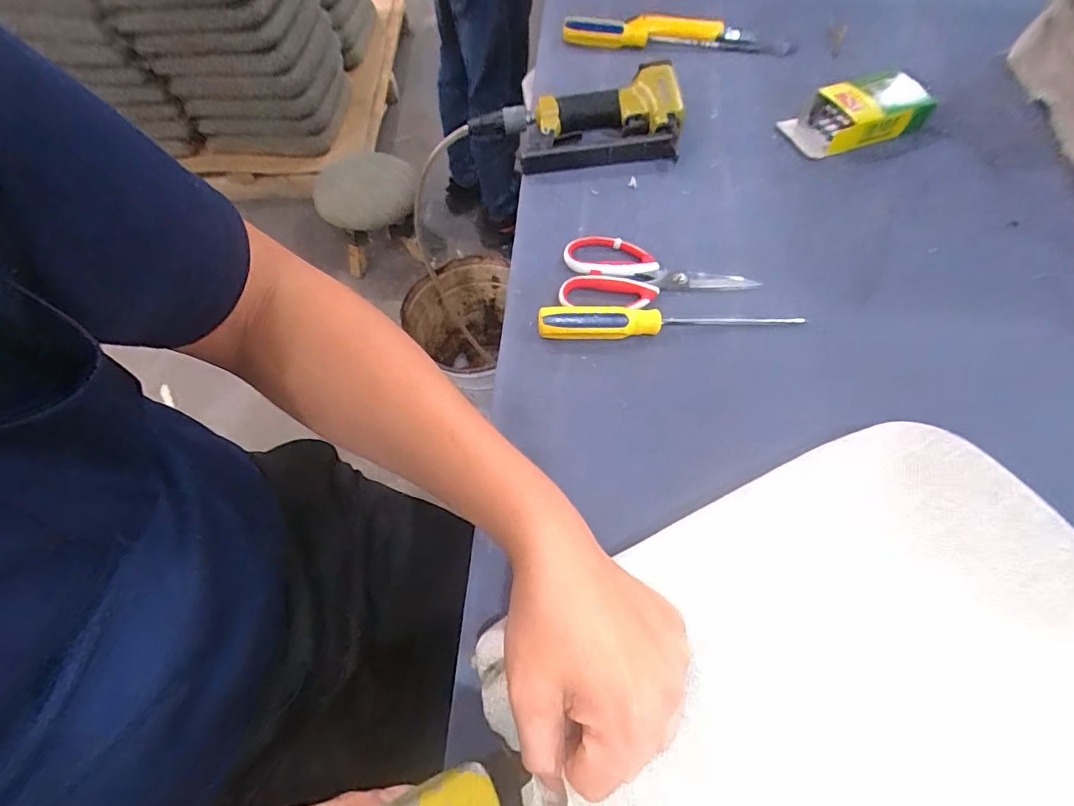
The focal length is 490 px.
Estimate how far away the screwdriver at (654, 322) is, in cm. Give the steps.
Edge pixels: (537, 322), (804, 322)
Physical size parallel to the image plane ≈ 24.8 cm
Apparent size = 804 − 537 = 267 px
Distance = focal length × physical size ÷ apparent size = 490 × 24.8 ÷ 267 = 45.5 cm
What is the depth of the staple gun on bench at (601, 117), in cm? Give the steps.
Edge pixels: (528, 130), (684, 113)
Physical size parallel to the image plane ≈ 18.9 cm
Apparent size = √((684 − 528)² + (130 − 113)²) = 157 px
Distance = focal length × physical size ÷ apparent size = 490 × 18.9 ÷ 157 = 59.0 cm
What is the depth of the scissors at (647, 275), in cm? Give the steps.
Edge pixels: (573, 273), (758, 282)
Physical size parallel to the image plane ≈ 18.8 cm
Apparent size = √((758 − 573)² + (282 − 273)²) = 185 px
Distance = focal length × physical size ÷ apparent size = 490 × 18.8 ÷ 185 = 49.8 cm
